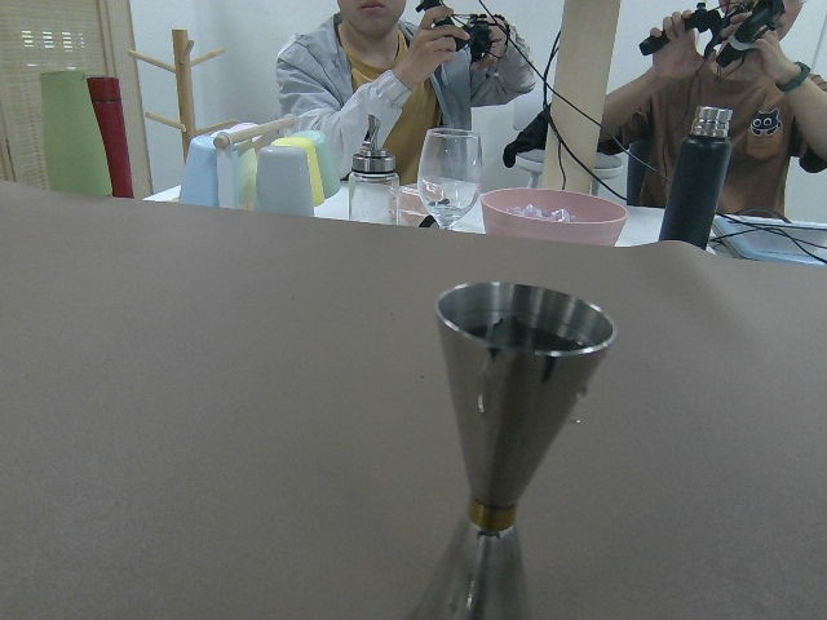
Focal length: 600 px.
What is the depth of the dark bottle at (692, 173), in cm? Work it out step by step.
Physical size ~ 6.6 cm
Endpoints: (676, 169), (722, 180)
Size in pixels = sqrt((722 - 676)**2 + (180 - 169)**2) = 47 px
Depth = focal length * physical size / size in pixels = 600 * 6.6 / 47 = 84.3 cm
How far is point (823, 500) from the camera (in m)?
0.273
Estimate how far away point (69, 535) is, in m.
0.229
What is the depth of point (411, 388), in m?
0.344
